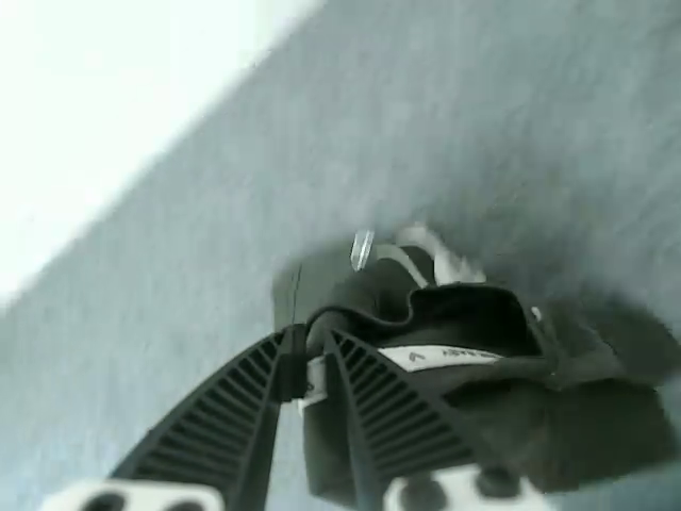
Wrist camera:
Q: What's the distance from my viewpoint to pixel x=442, y=157? (Unit: inches)
A: 14.1 in
Q: What is the Euclidean distance between pixel x=188, y=411 and pixel x=178, y=328? (Unit: inches)
A: 13.6 in
Q: Which object has the greater depth, pixel x=178, y=328 or pixel x=344, y=365?
A: Pixel x=178, y=328
Q: Find the depth of pixel x=252, y=50. (Unit: inches)
A: 18.4 in
Q: does pixel x=188, y=411 exceed 2.1 in in distance from the camera
A: Yes
